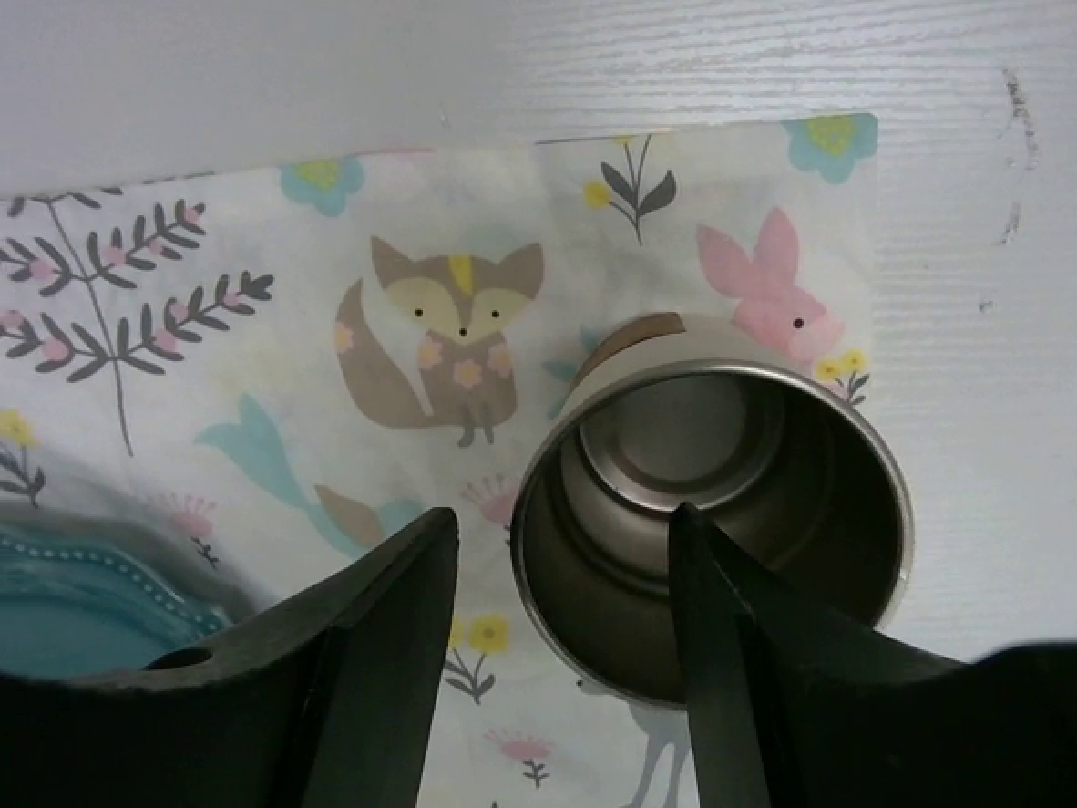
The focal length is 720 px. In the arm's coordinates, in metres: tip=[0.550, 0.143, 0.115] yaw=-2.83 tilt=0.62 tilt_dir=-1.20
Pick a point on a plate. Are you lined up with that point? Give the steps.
Plate: at (86, 610)
Spot straight below the gripper: (578, 439)
Error right in the image: about -0.170 m
Error up in the image: about -0.063 m
Image right, in the arm's axes = (cos(yaw), sin(yaw)) = (cos(-2.83), sin(-2.83)) = (-0.952, -0.307)
Image up, in the arm's axes = (-sin(yaw), cos(yaw)) = (0.307, -0.952)
Move = error right * image right + error up * image up = -0.170 * (-0.952, -0.307) + (-0.063) * (0.307, -0.952) = (0.142, 0.112) m
Goal = tip + move = (0.550, 0.143) + (0.142, 0.112) = (0.692, 0.255) m
Distance to move = sqrt(0.142^2 + 0.112^2) = 0.181 m
Lined up (within 0.02 m)? 0.181 >= 0.02, so no
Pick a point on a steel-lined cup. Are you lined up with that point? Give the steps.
Steel-lined cup: at (682, 411)
Spot straight below the gripper: (578, 439)
Error right in the image: about 0.030 m
Error up in the image: about 0.006 m
Image right, in the arm's axes = (cos(yaw), sin(yaw)) = (cos(-2.83), sin(-2.83)) = (-0.952, -0.307)
Image up, in the arm's axes = (-sin(yaw), cos(yaw)) = (0.307, -0.952)
Move = error right * image right + error up * image up = 0.030 * (-0.952, -0.307) + 0.006 * (0.307, -0.952) = (-0.027, -0.015) m
Goal = tip + move = (0.550, 0.143) + (-0.027, -0.015) = (0.523, 0.128) m
Distance to move = sqrt((-0.027)^2 + (-0.015)^2) = 0.031 m
Lined up (within 0.02 m)? 0.031 >= 0.02, so no
